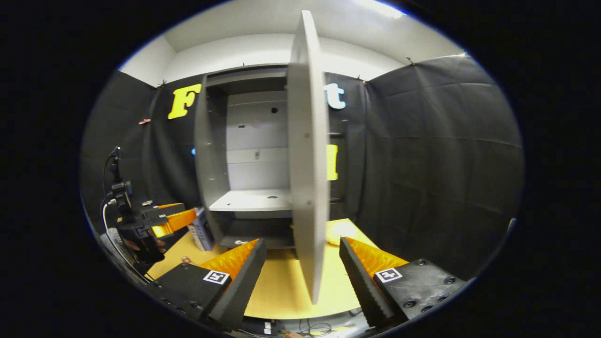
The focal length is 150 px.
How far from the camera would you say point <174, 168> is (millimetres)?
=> 771 mm from the camera.
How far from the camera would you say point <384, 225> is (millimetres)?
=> 948 mm from the camera.
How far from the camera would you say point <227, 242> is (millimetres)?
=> 535 mm from the camera.
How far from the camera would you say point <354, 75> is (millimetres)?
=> 1051 mm from the camera.
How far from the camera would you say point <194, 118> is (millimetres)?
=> 771 mm from the camera.
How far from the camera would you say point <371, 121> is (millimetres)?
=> 1067 mm from the camera.
